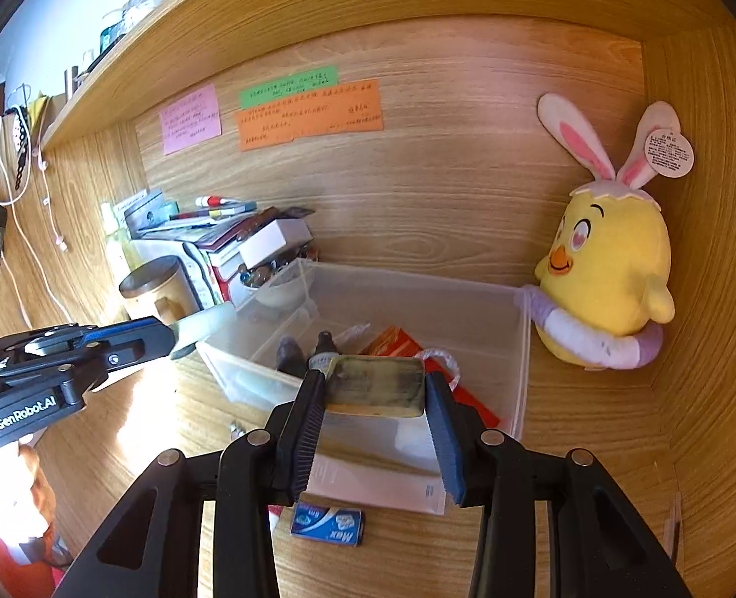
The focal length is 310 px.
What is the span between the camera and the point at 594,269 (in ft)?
0.647

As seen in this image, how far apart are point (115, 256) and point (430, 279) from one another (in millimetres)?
416

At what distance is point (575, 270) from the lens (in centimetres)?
21.6

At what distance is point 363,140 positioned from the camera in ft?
1.096

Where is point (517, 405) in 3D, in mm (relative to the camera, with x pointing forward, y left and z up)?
(161, -89, -64)

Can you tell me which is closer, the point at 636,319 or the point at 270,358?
the point at 636,319

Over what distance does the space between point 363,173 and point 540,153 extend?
214 mm

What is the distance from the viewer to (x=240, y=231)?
351 millimetres

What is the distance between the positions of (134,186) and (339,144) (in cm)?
41.6

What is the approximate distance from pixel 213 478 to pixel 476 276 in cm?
37.7

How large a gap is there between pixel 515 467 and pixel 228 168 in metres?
0.489

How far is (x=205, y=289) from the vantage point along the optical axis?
1.231 feet

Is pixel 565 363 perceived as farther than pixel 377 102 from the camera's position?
No

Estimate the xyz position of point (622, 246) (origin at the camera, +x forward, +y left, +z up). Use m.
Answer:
(0.176, -0.197, 0.041)

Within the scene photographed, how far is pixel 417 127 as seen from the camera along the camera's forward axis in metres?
0.308

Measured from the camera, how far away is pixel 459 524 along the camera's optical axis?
16.2cm

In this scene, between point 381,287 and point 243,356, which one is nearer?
point 243,356

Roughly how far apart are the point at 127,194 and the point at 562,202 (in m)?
0.690

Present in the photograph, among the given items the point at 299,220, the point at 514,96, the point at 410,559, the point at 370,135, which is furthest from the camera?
the point at 299,220

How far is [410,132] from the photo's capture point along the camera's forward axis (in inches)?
12.33

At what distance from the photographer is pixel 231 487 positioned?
56mm

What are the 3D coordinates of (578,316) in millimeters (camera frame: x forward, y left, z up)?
(209, -171, -14)

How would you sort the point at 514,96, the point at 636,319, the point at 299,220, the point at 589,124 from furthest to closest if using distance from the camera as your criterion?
the point at 299,220
the point at 514,96
the point at 589,124
the point at 636,319
